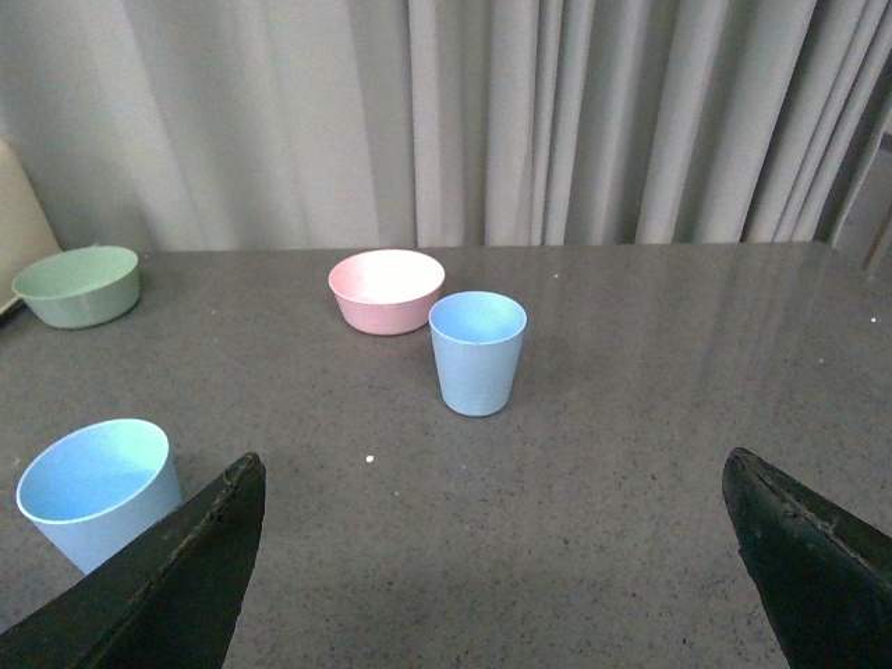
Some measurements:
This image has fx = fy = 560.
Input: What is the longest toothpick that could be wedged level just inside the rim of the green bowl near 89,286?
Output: approx. 4.4 inches
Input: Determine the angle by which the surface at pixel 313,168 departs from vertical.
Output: approx. 6°
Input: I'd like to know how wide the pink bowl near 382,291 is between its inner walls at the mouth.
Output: approx. 4.6 inches
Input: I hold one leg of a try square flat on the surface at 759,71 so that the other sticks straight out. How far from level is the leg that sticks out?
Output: approx. 7°
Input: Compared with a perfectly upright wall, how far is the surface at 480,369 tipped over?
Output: approx. 7°
